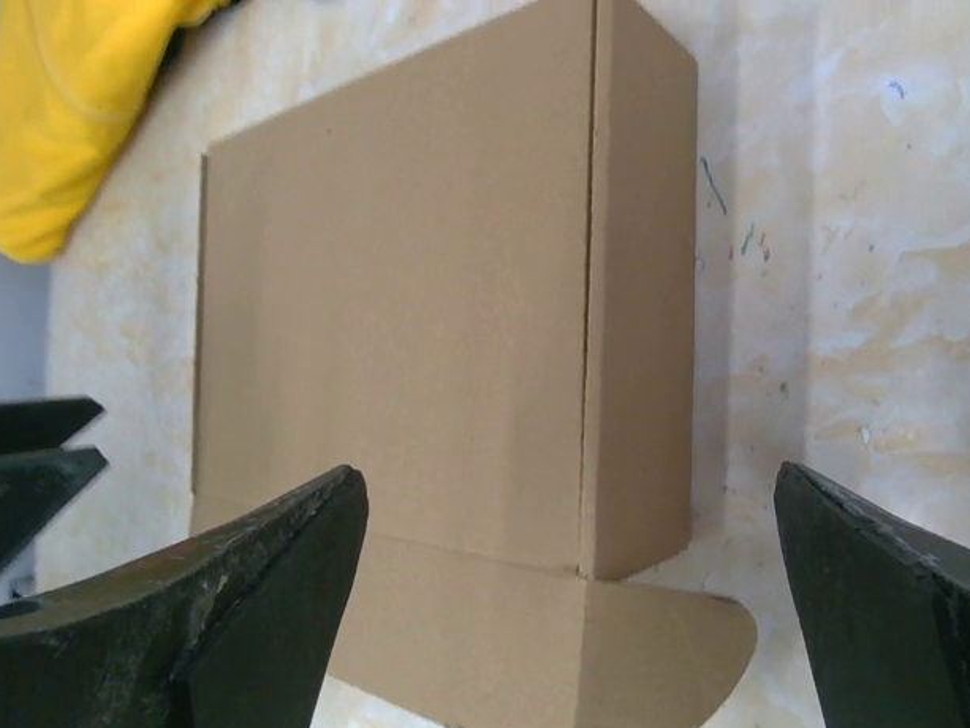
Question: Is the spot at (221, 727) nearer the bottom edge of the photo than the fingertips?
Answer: yes

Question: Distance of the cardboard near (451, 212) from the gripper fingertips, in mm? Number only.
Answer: 129

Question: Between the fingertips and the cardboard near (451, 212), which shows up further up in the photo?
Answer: the cardboard near (451, 212)

